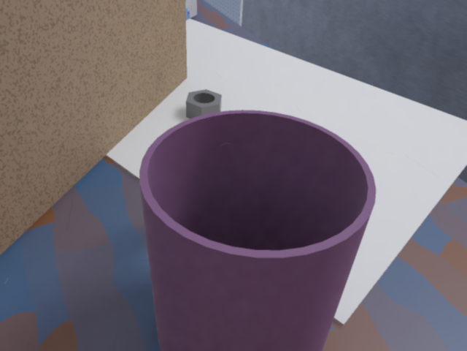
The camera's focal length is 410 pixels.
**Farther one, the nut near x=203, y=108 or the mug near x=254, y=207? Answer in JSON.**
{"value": "nut"}

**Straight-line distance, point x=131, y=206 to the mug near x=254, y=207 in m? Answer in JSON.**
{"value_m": 0.11}

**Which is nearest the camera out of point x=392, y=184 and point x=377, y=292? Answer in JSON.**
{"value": "point x=377, y=292"}

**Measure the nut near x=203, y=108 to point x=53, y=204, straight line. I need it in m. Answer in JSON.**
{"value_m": 0.15}

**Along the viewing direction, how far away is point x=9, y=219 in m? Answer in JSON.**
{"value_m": 0.25}

